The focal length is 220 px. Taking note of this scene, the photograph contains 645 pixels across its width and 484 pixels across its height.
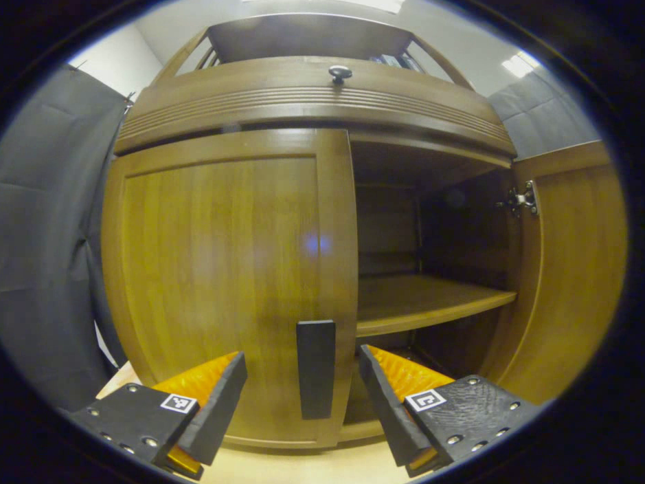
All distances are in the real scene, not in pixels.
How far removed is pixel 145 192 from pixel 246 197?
13.1 centimetres

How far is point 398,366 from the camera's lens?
0.374 ft

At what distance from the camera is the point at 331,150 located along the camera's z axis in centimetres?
22.0

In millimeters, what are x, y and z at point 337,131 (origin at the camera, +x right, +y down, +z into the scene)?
(20, -141, 220)

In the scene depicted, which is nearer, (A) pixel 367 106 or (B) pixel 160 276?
(B) pixel 160 276

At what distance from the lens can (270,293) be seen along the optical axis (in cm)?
21.2

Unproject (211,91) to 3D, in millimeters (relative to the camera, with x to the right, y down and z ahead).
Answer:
(-143, -236, 202)

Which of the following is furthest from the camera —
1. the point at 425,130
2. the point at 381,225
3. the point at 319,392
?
the point at 381,225

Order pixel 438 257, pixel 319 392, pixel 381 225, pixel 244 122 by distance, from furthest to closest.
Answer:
pixel 381 225, pixel 438 257, pixel 244 122, pixel 319 392

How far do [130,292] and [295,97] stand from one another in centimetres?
34.0

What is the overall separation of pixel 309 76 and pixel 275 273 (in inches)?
11.59

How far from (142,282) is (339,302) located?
0.229 meters

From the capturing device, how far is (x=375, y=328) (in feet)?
0.758

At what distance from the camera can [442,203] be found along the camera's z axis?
0.514 m

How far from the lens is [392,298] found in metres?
0.346

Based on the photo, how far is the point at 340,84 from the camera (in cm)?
22.2

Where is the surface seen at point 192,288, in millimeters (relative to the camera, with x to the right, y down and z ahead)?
(-137, 57, 199)

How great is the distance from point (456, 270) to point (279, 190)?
465mm

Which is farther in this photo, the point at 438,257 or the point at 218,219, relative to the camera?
the point at 438,257

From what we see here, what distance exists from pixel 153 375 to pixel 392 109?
1.737ft

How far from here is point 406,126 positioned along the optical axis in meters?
0.229

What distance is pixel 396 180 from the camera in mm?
605
